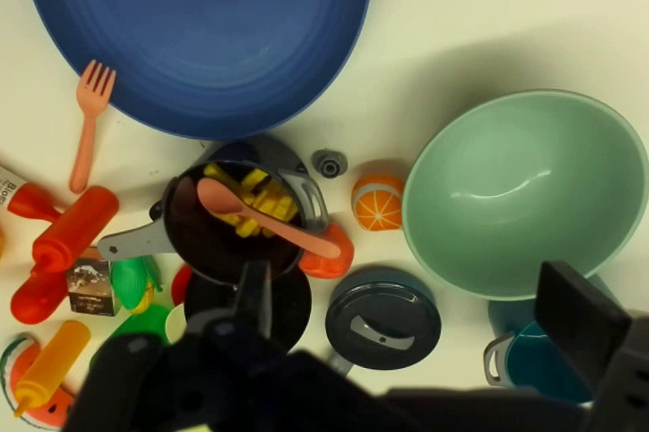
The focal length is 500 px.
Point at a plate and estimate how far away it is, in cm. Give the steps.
Position in the image: (209, 32)
Edges: (63, 55), (349, 55)
Size in pixels = 349 − 63 = 286 px
Physical size ≈ 22.1 cm
Distance from the camera = focal length × physical size / size in pixels = 500 × 22.1 / 286 = 38.6 cm
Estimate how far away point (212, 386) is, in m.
0.114
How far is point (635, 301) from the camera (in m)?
0.487
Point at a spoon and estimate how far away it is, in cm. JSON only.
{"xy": [269, 224], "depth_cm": 39.7}
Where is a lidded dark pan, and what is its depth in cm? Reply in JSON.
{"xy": [383, 320], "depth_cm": 48.2}
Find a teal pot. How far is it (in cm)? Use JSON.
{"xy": [548, 363], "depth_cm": 48.3}
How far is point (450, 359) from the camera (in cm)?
54.2
